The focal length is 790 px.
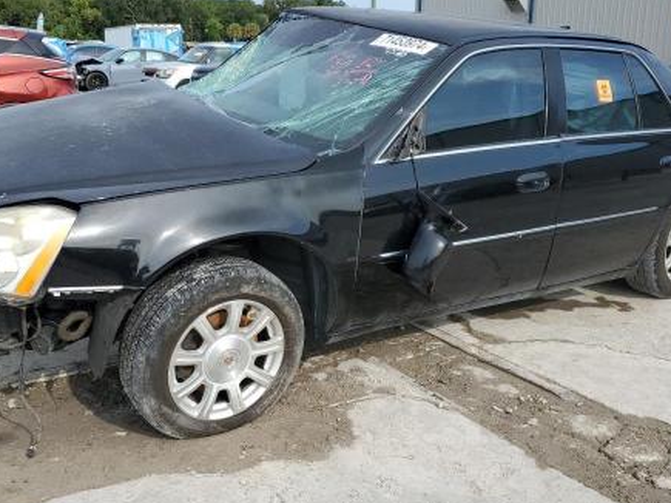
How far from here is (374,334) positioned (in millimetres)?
4273

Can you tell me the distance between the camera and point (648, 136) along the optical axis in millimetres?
4436

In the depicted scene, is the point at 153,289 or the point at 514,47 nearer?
the point at 153,289

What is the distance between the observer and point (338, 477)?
9.62 ft

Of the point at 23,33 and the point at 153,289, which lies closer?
the point at 153,289

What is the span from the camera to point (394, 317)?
3.59 m

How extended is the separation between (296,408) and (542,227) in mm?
1527

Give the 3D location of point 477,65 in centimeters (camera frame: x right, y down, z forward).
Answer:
(66, -86, 369)

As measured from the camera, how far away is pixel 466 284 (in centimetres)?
375

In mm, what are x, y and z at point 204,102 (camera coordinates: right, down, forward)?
(-655, -742, 3926)

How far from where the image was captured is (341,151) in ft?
10.8

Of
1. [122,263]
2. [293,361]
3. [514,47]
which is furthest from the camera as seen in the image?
[514,47]

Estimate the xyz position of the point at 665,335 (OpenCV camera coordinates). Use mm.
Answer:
(1880, 480, 4531)

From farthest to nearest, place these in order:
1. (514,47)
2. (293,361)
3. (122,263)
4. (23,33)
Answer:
1. (23,33)
2. (514,47)
3. (293,361)
4. (122,263)

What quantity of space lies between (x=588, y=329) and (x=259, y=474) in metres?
2.42

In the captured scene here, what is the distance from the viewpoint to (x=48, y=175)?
2.82 metres

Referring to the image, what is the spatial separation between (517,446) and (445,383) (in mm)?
597

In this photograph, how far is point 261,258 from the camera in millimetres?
3254

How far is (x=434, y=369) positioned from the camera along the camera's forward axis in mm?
3905

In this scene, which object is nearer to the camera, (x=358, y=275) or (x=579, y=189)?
(x=358, y=275)

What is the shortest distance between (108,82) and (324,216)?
56.9 ft

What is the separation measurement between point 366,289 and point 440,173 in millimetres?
607

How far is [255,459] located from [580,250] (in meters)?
2.17
